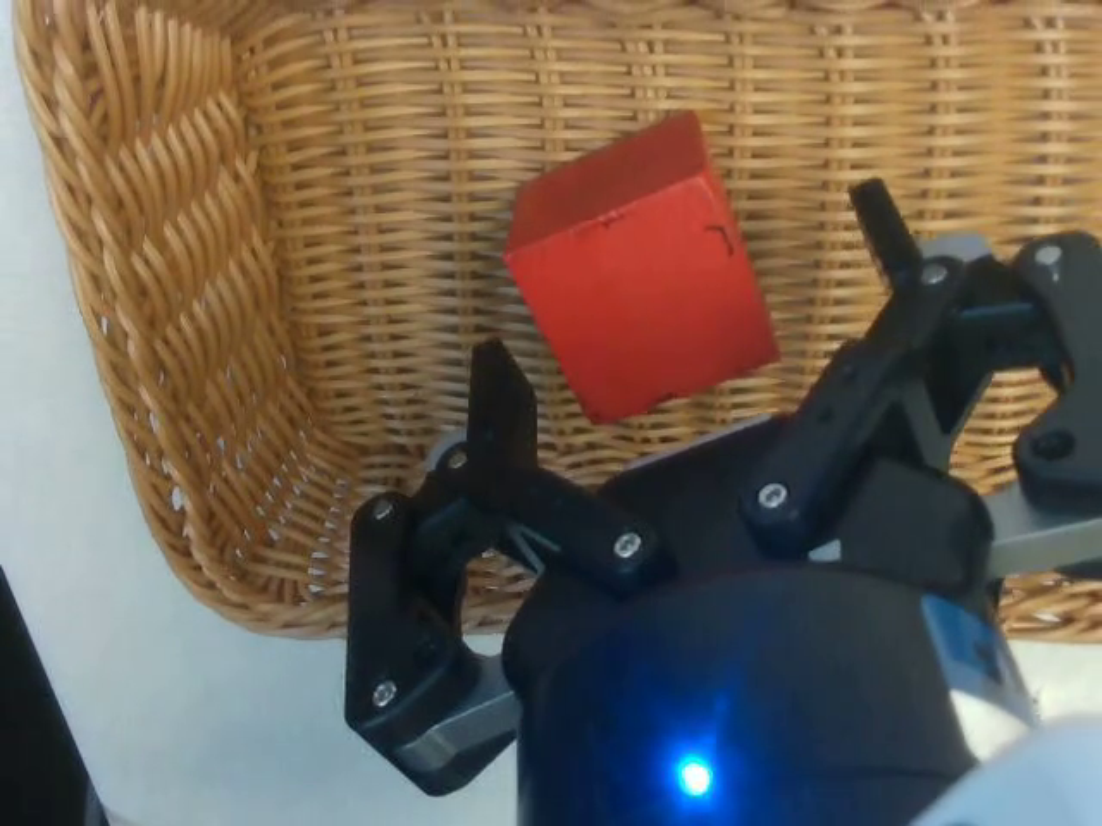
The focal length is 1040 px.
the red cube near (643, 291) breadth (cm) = 5.0
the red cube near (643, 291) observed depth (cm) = 23.8
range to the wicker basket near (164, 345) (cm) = 26.0
